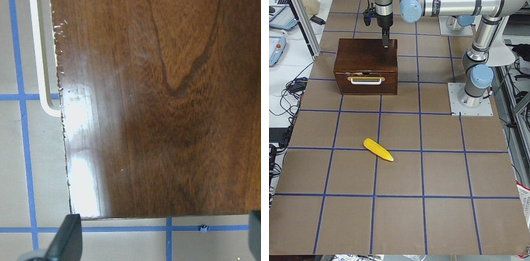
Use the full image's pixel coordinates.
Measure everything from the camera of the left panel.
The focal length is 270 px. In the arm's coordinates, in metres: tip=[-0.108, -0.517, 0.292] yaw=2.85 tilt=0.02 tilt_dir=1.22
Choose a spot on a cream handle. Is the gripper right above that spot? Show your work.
Cream handle: at (40, 47)
Spot straight below the gripper: (156, 171)
Gap right in the picture ≈ -0.114 m
Gap up in the picture ≈ 0.117 m
Picture right, in the arm's axes = (cos(yaw), sin(yaw)) = (cos(2.85), sin(2.85)) = (-0.958, 0.287)
Picture up, in the arm's axes = (-sin(yaw), cos(yaw)) = (-0.287, -0.958)
Move = gap right · picture right + gap up · picture up = -0.114 · (-0.958, 0.287) + 0.117 · (-0.287, -0.958) = (0.076, -0.145) m
Goal = tip + move = (-0.108, -0.517) + (0.076, -0.145) = (-0.032, -0.662) m
Length of the move = √(0.076² + (-0.145)²) = 0.164 m
Lined up (within 0.02 m)? 0.164 ≥ 0.02, so no
